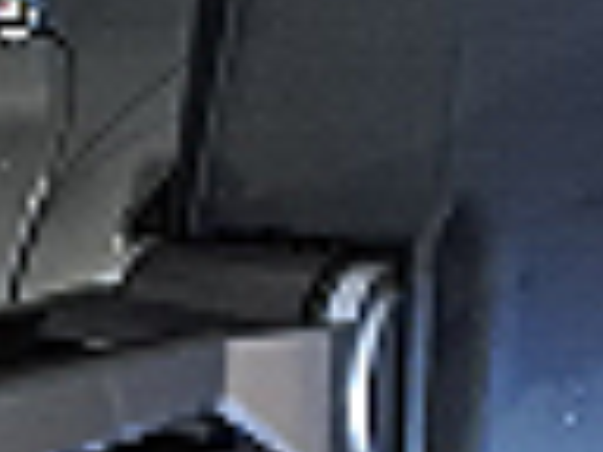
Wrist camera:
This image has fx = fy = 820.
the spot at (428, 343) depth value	47.0 centimetres
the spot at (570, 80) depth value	48.4 centimetres
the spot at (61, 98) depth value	64.1 centimetres
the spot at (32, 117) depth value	65.3 centimetres
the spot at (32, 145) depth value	65.0 centimetres
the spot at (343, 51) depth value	57.9 centimetres
